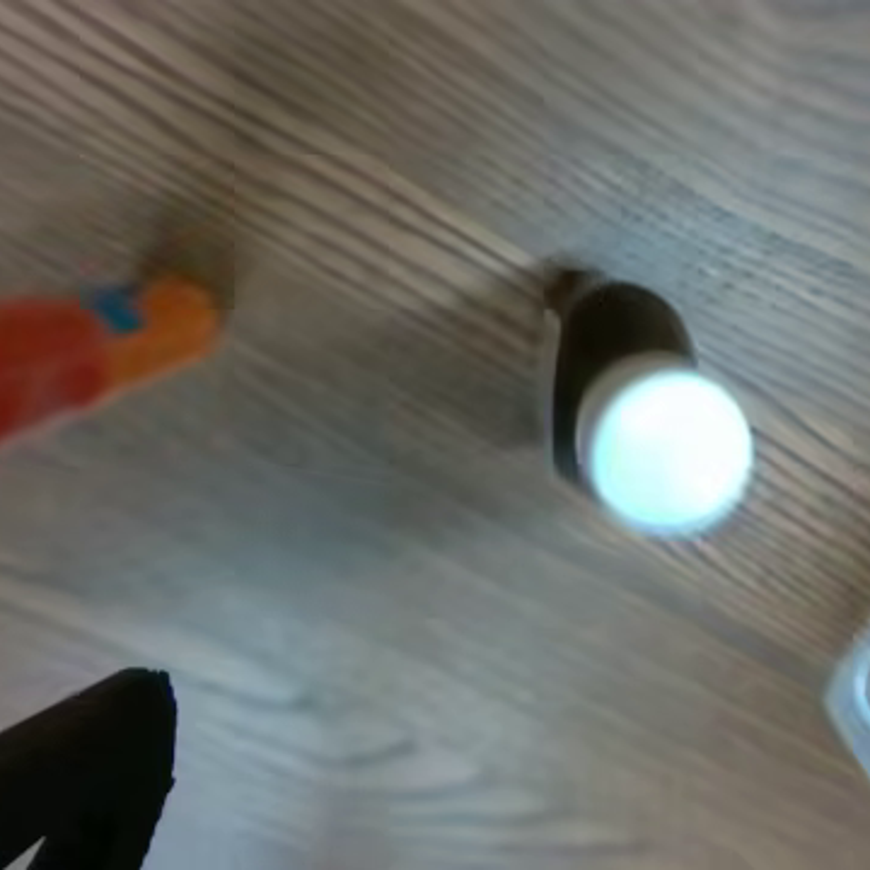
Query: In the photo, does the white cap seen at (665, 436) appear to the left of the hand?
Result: Nope
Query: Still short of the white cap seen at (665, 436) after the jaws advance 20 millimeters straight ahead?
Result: Yep
